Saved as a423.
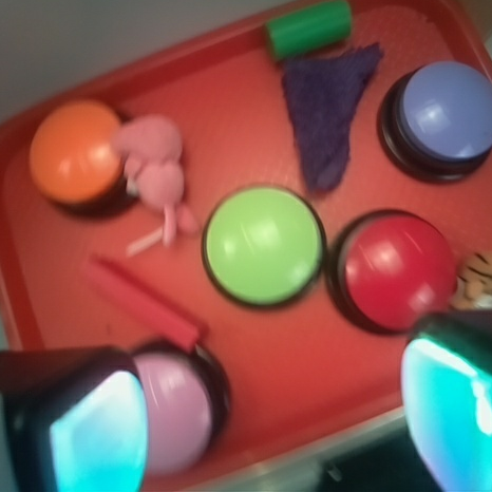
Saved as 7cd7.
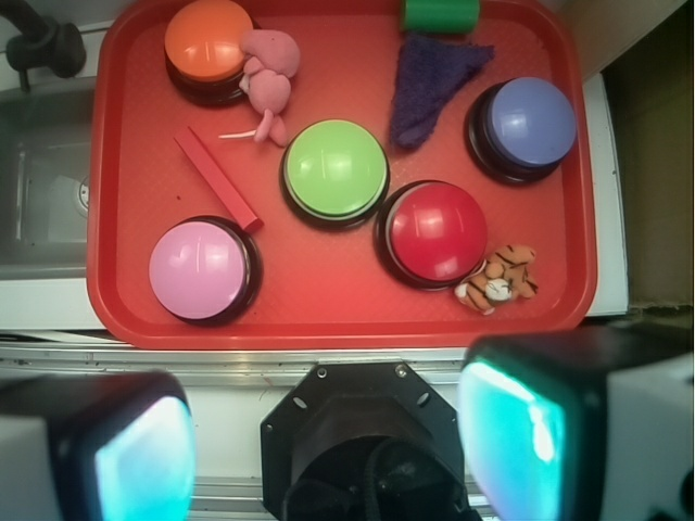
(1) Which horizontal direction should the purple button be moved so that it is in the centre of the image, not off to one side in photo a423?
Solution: left
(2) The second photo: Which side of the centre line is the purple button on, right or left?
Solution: left
